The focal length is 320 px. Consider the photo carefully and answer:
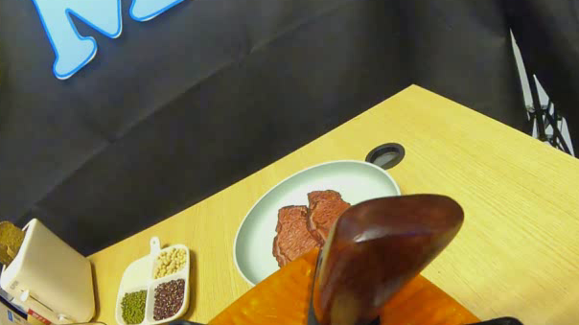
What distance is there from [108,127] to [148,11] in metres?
0.252

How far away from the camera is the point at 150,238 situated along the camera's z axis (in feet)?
1.641

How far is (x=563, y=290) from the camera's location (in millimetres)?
138

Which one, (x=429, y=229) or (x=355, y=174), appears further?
(x=355, y=174)

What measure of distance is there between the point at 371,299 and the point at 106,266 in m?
0.586

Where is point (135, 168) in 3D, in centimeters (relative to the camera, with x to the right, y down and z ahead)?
(-31.0, 2.3, 57.1)

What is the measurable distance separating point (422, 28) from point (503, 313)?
56.4cm

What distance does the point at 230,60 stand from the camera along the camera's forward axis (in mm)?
523

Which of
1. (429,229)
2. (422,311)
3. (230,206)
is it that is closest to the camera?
(429,229)

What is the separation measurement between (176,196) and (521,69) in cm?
81.5

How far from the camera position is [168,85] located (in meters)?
0.522

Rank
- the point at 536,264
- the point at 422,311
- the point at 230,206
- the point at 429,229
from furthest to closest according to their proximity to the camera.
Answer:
the point at 230,206
the point at 536,264
the point at 422,311
the point at 429,229

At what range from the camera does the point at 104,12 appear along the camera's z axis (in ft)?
1.443

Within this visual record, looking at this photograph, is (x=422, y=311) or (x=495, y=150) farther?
(x=495, y=150)

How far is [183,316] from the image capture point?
314mm

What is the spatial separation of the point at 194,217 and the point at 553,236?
481 millimetres

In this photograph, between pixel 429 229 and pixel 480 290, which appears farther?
pixel 480 290

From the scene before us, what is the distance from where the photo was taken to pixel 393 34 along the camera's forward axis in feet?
1.738

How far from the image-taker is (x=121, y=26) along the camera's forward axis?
46.0 centimetres

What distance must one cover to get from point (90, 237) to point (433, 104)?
0.772 meters

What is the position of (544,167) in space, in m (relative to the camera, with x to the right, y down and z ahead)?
(0.244, 0.015, 0.227)

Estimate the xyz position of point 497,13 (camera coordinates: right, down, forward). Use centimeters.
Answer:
(40.6, -32.8, 44.7)

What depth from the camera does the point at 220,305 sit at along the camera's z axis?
31.0 cm
